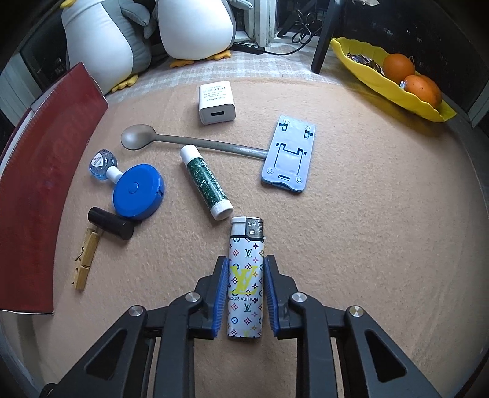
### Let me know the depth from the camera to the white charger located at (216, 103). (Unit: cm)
Around 15.7 centimeters

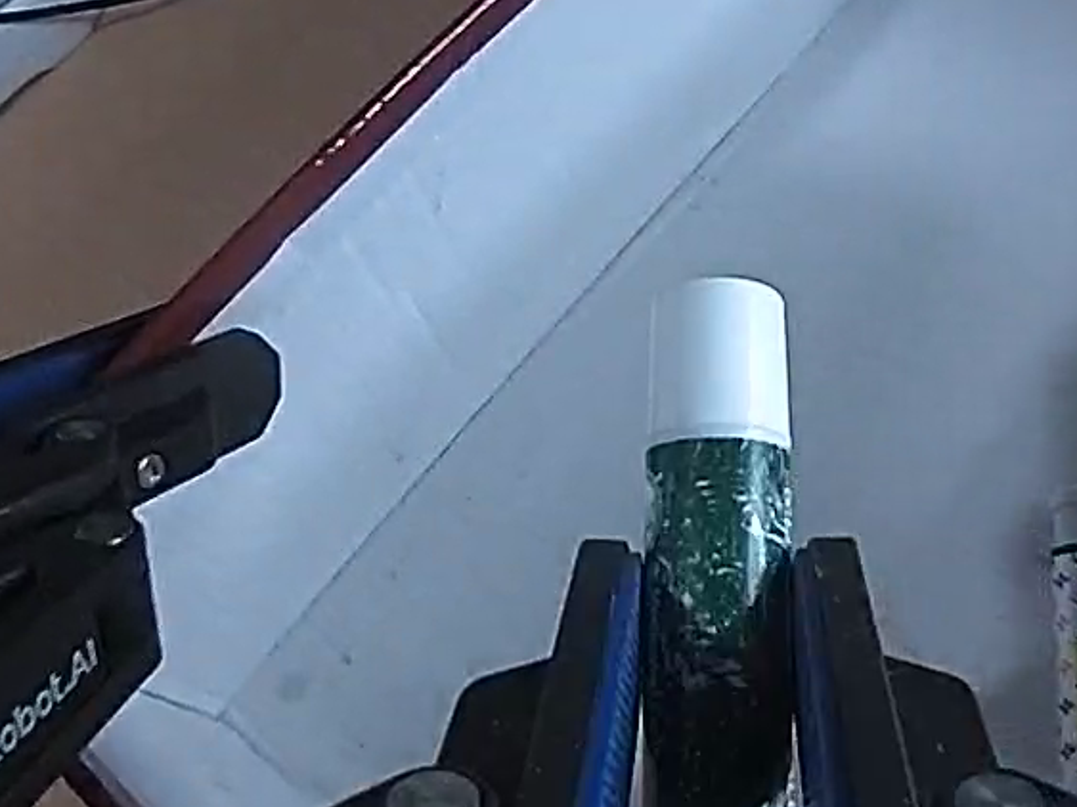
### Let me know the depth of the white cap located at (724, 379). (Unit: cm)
Around 12.9 centimeters

